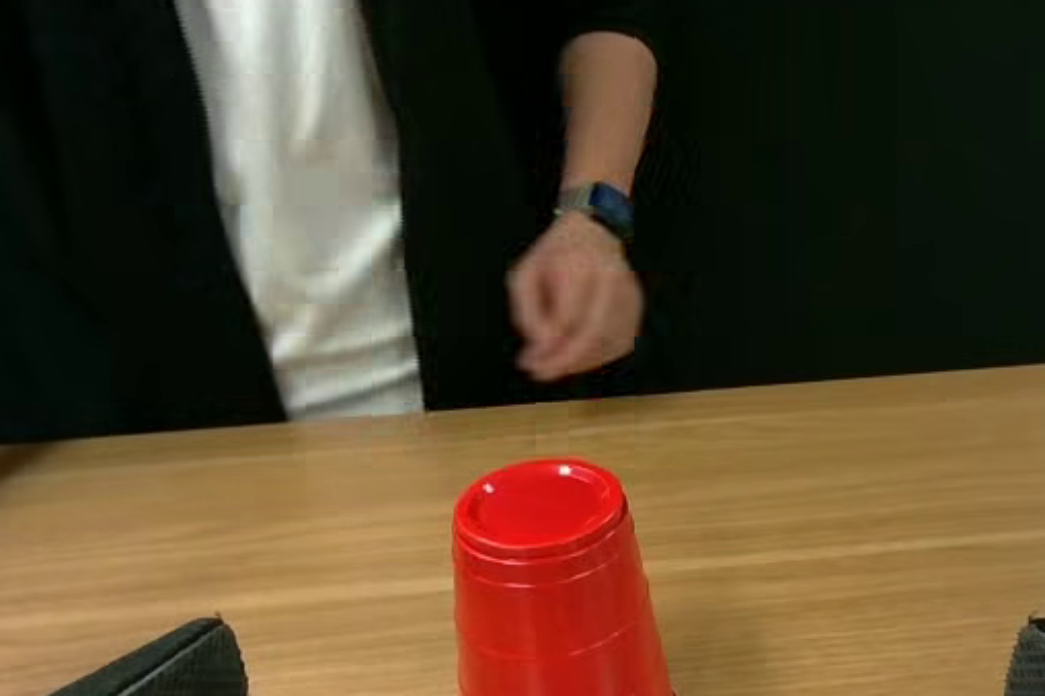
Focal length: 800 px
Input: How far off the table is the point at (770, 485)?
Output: It's 0.0 cm up.
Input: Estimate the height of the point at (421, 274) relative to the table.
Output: Its height is 10.6 cm.
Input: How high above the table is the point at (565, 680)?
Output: Its height is 6.4 cm.
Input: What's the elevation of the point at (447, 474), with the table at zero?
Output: It's 0.0 cm up.
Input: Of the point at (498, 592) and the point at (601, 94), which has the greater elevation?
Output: The point at (601, 94) is higher.
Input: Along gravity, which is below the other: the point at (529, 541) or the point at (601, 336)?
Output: The point at (601, 336) is lower.
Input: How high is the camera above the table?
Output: It's 26.1 cm up.
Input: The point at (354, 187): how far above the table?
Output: It's 17.9 cm up.
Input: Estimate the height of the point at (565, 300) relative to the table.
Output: It's 10.5 cm up.
